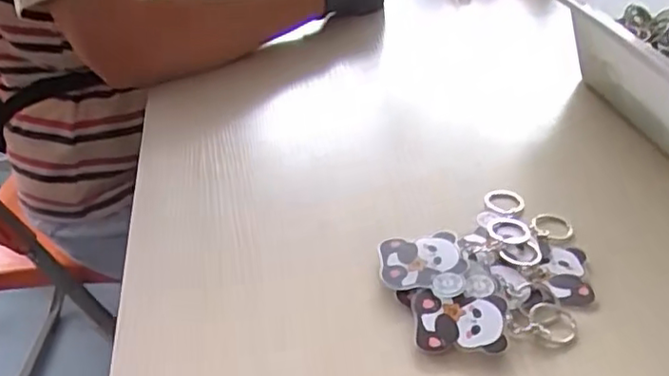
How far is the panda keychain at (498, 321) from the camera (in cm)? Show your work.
Edge pixels: (415, 320), (575, 323)
Physical size: about 8.2 cm
Apparent size = sqrt((575 - 415)^2 + (323 - 320)^2) = 160 px
Focal length: about 630 px
Depth = focal length * physical size / apparent size = 630 * 8.2 / 160 = 32.3 cm
